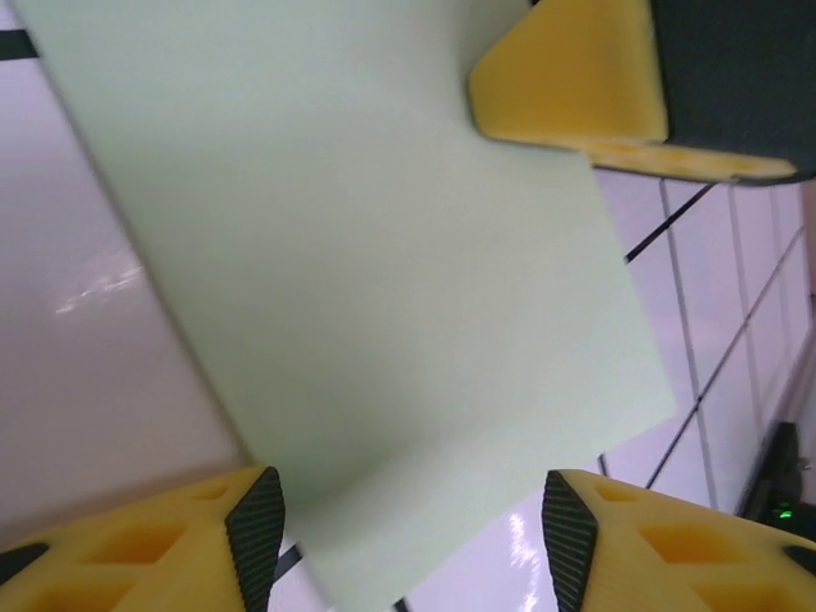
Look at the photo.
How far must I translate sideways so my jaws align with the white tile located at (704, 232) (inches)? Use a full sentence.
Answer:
The lateral move that lines the hand up with the white tile located at (704, 232) is 6.2 in to the right.
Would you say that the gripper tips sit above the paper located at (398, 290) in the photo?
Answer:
No.
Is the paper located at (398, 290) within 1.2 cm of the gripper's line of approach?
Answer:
no
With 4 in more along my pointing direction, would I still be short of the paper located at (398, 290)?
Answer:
no
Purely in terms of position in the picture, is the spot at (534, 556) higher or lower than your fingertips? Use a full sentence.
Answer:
The spot at (534, 556) is lower in the picture.
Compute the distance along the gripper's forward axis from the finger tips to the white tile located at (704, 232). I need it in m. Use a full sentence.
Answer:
Along the tool axis, the white tile located at (704, 232) sits beyond the tool tip by 0.192 m.
